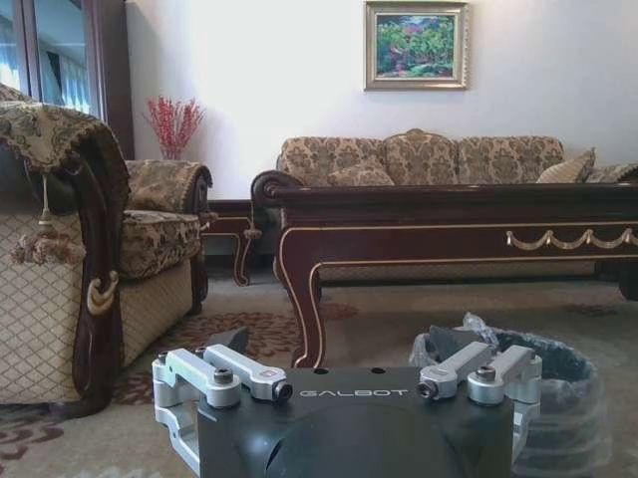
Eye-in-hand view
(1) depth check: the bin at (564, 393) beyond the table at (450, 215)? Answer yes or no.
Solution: no
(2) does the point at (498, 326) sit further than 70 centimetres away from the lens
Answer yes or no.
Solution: yes
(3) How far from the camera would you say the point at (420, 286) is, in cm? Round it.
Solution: 223 centimetres
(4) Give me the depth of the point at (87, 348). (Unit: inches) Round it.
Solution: 33 inches
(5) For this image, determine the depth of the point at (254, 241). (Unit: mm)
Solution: 2340 millimetres
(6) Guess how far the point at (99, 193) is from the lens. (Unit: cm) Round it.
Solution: 84 centimetres
